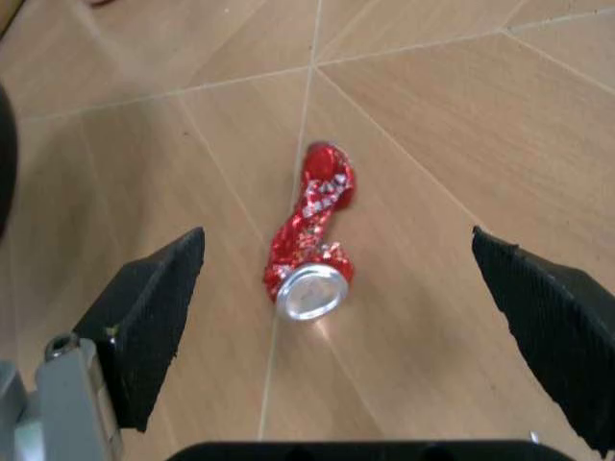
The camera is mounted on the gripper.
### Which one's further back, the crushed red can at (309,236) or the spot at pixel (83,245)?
the spot at pixel (83,245)

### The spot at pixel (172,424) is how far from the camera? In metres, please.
Roughly 0.277 m from the viewpoint.

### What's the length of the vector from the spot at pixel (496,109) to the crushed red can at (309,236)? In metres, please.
They're about 0.200 m apart.

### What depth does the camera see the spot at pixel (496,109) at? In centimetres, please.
The spot at pixel (496,109) sits about 28.5 cm away.

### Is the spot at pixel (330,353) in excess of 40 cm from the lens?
No

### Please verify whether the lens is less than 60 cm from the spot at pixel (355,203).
Yes

